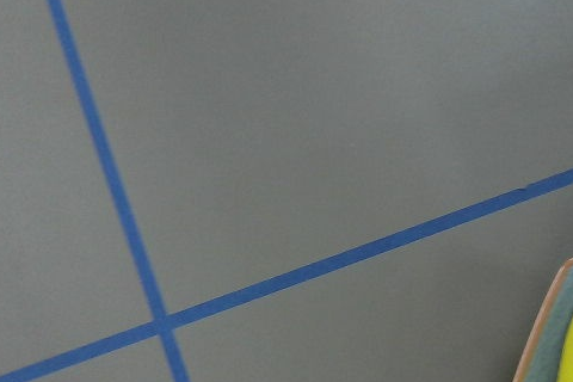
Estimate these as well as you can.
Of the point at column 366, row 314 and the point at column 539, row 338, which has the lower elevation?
point at column 366, row 314

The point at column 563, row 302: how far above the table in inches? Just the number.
2.4

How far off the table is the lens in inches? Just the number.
15.1

